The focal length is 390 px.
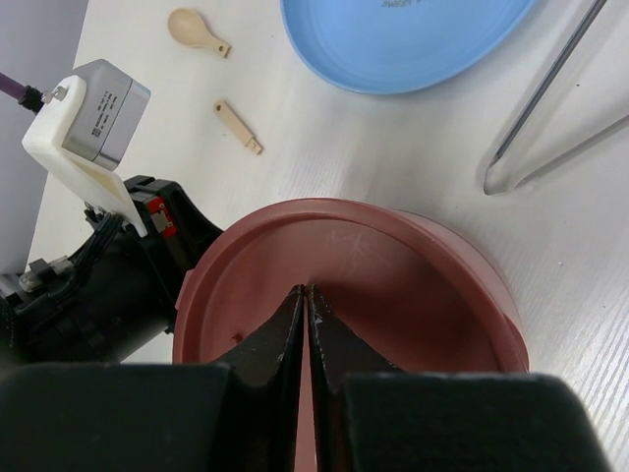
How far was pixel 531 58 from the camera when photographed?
0.25 m

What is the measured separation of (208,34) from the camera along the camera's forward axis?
371 millimetres

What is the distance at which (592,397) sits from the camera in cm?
24.0

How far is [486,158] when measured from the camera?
26.6 centimetres

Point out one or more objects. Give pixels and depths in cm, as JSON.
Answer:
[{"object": "small wooden spoon", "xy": [192, 28], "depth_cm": 37.7}, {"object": "flat maroon disc lid", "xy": [393, 285], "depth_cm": 13.3}]

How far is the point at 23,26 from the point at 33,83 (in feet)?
0.22

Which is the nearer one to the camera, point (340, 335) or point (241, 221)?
point (340, 335)

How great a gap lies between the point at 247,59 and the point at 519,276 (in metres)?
0.30

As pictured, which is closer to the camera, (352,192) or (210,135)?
(352,192)

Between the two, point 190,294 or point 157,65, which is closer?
point 190,294

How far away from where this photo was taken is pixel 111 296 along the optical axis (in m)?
0.18

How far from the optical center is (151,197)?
18.2 cm

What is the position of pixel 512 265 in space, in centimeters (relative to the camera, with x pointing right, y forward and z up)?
(13.4, 26.0, -1.8)

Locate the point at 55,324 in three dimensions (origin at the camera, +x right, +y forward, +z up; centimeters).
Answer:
(-11.5, 16.9, -3.8)

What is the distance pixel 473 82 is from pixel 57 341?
0.29 m

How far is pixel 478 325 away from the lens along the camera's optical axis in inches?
4.72

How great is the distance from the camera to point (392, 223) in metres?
0.12
